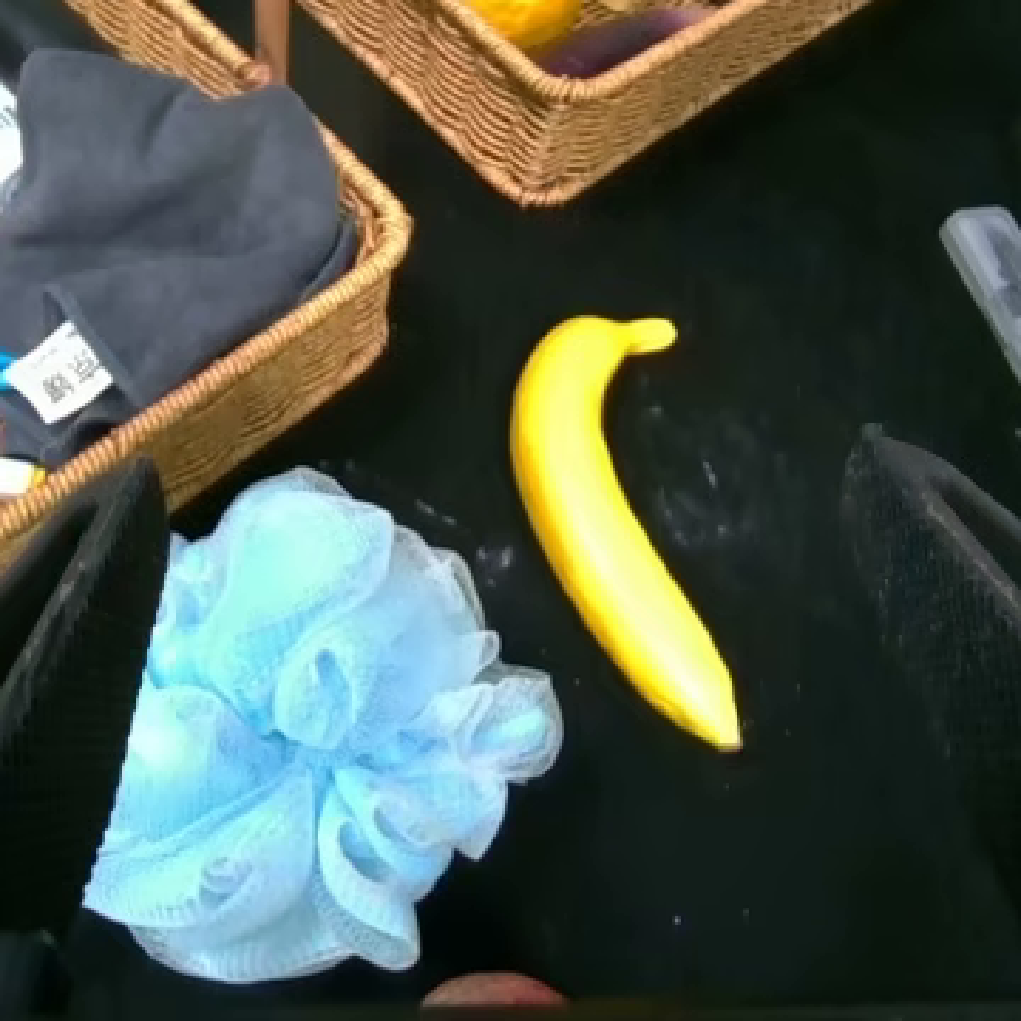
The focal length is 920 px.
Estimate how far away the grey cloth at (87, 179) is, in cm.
32.7
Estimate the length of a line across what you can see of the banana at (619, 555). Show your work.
Real size ≈ 15.4 cm
Endpoints: (580, 318), (642, 692)
Size in pixels = √((642 − 580)² + (692 − 318)²) = 379 px
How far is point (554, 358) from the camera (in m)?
0.37
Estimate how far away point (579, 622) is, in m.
0.35
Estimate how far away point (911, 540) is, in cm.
10.1
